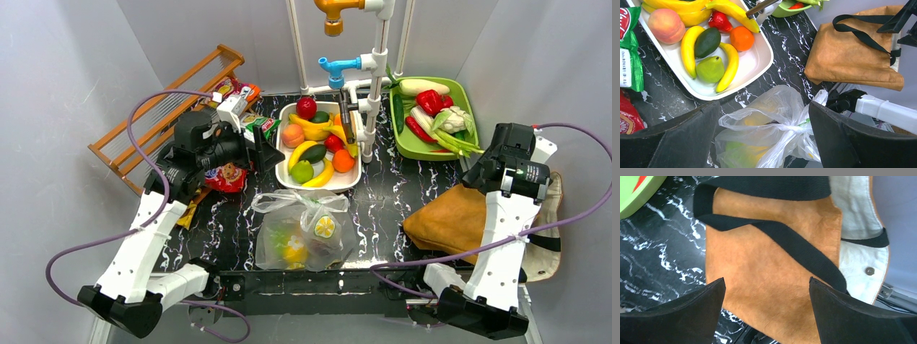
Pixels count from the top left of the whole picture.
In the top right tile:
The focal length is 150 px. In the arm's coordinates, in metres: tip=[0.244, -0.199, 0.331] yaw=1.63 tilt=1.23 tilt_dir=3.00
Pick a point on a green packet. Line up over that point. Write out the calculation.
Green packet: at (630, 52)
Going straight down, the gripper lands at: (709, 121)
Offset right in the image: about -0.173 m
Offset up in the image: about 0.118 m
Image right, in the arm's axes = (cos(yaw), sin(yaw)) = (cos(1.63), sin(1.63)) = (-0.059, 0.998)
Image up, in the arm's axes = (-sin(yaw), cos(yaw)) = (-0.998, -0.059)
Move = offset right * image right + offset up * image up = -0.173 * (-0.059, 0.998) + 0.118 * (-0.998, -0.059) = (-0.108, -0.180) m
Goal = tip + move = (0.244, -0.199) + (-0.108, -0.180) = (0.136, -0.379) m
Distance to move = sqrt((-0.108)^2 + (-0.180)^2) = 0.210 m
Lined up before moving (within 0.02 m)? 0.210 >= 0.02, so no
